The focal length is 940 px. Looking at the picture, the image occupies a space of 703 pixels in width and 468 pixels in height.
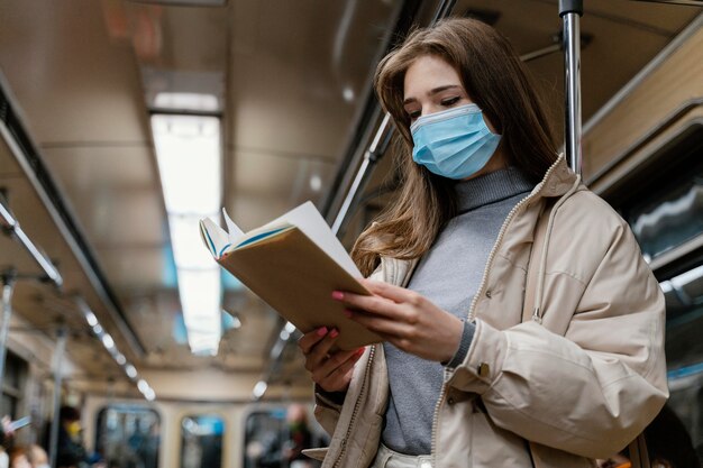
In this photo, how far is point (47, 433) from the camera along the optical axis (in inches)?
559

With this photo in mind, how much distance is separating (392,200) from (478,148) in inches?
26.9

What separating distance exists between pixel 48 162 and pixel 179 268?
9.89 feet

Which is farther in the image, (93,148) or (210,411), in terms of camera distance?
(210,411)

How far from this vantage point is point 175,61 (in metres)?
5.14

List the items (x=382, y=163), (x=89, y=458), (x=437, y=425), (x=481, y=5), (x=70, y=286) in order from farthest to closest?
(x=89, y=458) → (x=70, y=286) → (x=382, y=163) → (x=481, y=5) → (x=437, y=425)

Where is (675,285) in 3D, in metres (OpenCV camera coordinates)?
(1.40, 0.22, 4.07)

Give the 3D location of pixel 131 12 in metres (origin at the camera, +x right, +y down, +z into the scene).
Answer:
(-1.08, -1.08, 4.62)

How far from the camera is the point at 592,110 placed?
521 cm

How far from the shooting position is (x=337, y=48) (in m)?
4.90

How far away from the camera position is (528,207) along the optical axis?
170 cm

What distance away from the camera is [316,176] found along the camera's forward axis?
22.9 ft

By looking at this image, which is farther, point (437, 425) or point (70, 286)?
point (70, 286)

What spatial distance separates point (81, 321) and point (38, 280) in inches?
110

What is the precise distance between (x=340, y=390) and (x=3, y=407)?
11104 mm

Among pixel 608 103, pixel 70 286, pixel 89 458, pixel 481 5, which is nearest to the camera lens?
pixel 481 5

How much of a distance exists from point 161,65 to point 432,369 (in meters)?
3.87

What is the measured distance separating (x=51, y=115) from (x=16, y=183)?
50.2 inches

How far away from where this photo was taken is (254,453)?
65.8ft

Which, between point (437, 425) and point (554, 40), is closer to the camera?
point (437, 425)

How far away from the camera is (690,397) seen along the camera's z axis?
151 inches

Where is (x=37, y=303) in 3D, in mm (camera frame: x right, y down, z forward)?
(-3784, 839, 11359)

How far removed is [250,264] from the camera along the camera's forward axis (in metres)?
1.54
